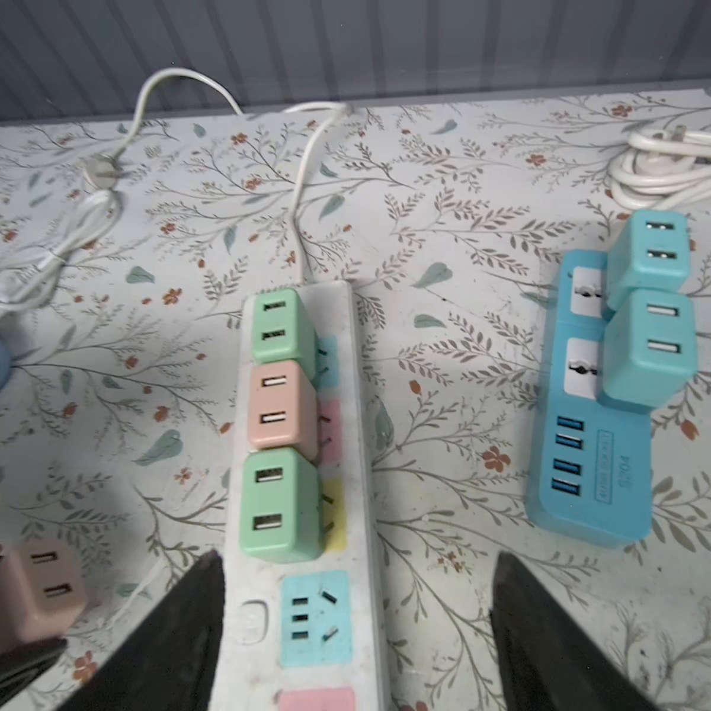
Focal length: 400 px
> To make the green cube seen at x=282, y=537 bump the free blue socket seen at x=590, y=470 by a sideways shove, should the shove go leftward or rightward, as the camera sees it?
Rightward.
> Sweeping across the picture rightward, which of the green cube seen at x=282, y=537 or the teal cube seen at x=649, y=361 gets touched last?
The teal cube.
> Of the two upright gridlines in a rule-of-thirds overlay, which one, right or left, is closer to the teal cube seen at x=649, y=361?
Right.
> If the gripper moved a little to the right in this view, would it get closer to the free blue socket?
Yes.
